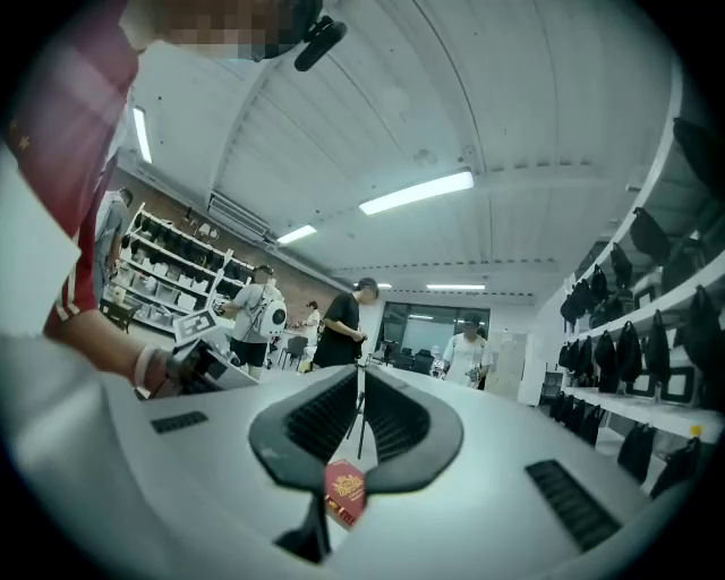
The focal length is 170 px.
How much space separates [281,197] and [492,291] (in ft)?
17.024

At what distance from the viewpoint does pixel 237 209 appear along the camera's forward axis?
2.854 m

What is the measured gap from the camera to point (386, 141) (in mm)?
1354

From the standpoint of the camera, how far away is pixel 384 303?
219.44 inches

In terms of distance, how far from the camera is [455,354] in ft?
5.450

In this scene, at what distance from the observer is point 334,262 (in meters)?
4.728

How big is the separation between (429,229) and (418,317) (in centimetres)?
335.3

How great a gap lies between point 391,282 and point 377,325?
1377mm

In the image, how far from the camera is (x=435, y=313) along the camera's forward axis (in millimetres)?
4842

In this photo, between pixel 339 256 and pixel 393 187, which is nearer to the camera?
pixel 393 187

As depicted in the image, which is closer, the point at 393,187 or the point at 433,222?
the point at 393,187

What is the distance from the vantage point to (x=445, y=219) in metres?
2.132

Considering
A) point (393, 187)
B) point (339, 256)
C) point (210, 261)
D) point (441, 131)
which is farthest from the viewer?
point (339, 256)

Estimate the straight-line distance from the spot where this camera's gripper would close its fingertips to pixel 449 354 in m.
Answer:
2.053

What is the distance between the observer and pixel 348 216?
261.5 centimetres

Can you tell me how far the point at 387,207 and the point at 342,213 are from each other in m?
1.069

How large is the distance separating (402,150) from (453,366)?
2.330m

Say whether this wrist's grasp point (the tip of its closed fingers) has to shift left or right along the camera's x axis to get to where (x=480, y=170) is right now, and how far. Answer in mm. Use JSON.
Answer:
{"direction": "right", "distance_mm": 1199}

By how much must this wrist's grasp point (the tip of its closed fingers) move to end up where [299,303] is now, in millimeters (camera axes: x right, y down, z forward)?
(-1797, 529, 4694)

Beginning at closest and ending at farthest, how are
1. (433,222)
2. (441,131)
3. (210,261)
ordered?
(441,131)
(433,222)
(210,261)

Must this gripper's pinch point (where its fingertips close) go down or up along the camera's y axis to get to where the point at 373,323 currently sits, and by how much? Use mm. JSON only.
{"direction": "down", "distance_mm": 1185}

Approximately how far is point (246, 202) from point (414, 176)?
121.51 inches

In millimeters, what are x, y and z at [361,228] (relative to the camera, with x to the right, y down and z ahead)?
(9, -959, 2896)

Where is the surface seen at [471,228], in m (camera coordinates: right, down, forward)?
(1.569, -0.780, 2.118)

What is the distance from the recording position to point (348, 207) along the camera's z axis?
2463 mm

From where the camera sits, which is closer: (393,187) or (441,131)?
(441,131)

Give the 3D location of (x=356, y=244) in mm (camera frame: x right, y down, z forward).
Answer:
(-106, -811, 3480)
